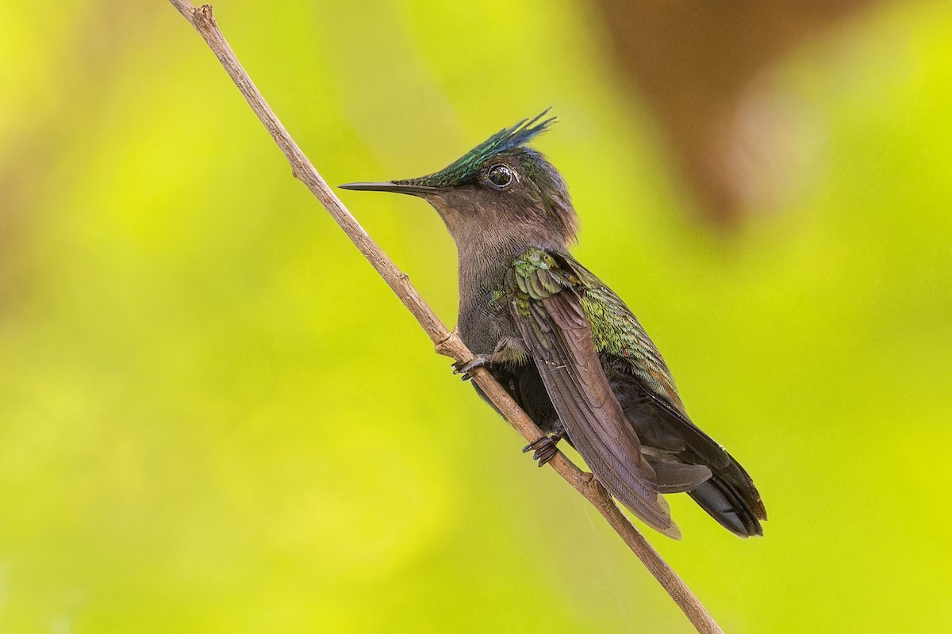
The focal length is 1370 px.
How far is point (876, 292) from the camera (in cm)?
25.7
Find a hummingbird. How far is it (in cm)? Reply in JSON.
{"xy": [572, 338], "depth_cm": 18.3}
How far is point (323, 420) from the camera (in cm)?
25.4
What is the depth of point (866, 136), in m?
0.26
